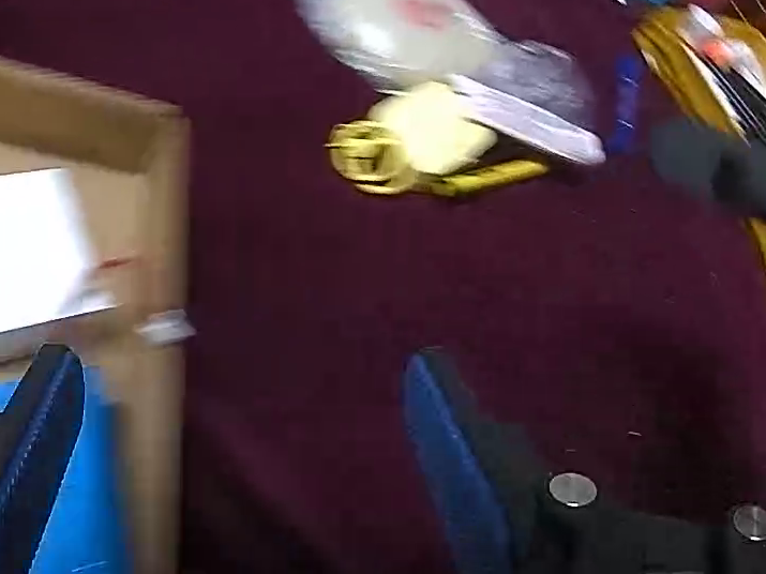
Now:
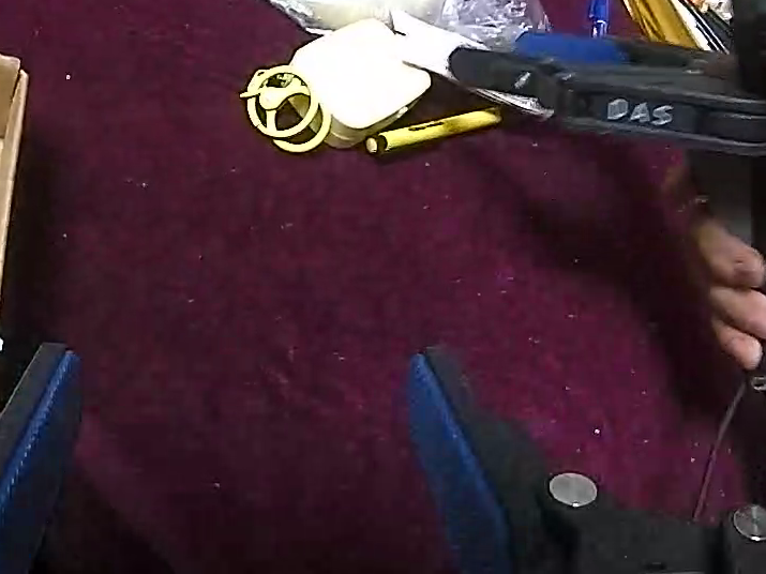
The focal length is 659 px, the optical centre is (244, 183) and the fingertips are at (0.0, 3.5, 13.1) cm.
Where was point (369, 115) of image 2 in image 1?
[439, 163]
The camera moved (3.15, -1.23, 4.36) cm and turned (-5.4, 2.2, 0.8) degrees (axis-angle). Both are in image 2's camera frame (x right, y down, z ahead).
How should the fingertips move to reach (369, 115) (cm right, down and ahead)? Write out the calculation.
Same point in image 1: (439, 163)
Lens distortion: too large to triangulate
Depth by eye ≈ 26.9 cm
Right of the camera = (x - centre x) * depth / focal length = (369 - 244) * 26.9 / 659 = 5.1 cm
Down from the camera = (y - centre y) * depth / focal length = (115 - 183) * 26.9 / 659 = -2.8 cm
Offset = (right, down, depth) - fingertips = (5.1, -2.8, 26.9) - (0.0, 3.5, 13.1) = (5.1, -6.3, 13.8) cm
Between the fingers? no
